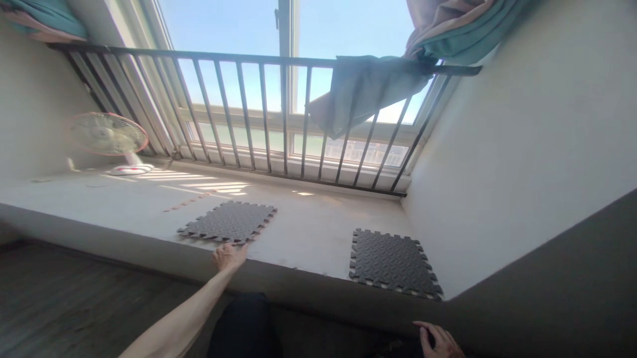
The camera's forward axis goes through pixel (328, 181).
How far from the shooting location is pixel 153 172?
3.945ft

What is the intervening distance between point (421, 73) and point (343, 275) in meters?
1.12

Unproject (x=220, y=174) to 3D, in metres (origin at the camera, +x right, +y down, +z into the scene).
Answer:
(-0.871, -0.072, 1.240)

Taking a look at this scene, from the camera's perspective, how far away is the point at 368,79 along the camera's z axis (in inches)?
27.52

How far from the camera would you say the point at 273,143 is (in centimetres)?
282.2

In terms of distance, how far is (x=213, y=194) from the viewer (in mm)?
969

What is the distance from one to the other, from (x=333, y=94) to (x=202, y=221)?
0.99 m

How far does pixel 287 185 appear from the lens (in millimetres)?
1155

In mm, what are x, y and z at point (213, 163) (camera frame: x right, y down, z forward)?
(-866, -181, 1164)

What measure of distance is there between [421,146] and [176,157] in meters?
1.78

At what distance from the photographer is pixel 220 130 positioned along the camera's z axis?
6.972 ft

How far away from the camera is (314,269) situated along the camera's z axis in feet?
1.79

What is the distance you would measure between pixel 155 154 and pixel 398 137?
6.189ft

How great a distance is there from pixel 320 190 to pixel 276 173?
1.161 ft

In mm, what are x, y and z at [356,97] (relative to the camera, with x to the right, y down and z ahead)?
(135, -533, 740)

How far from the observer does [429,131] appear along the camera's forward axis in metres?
0.85

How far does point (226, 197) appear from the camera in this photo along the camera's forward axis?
0.94m
